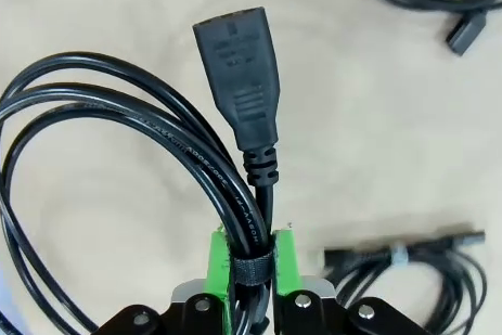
Query: Do you know how wide the plug located at x=234, y=40 is in inches? Answer in a sentence.
Result: That'd be about 0.8 inches.
Query: Can you tell how far the plug located at x=234, y=40 is from the camera in inches? Tell me briefly.
Result: 4.4 inches.
Query: What is the true length of the plug located at x=234, y=40, not its size in pixels in inches? Tell me briefly.
Result: 2.3 inches end to end.
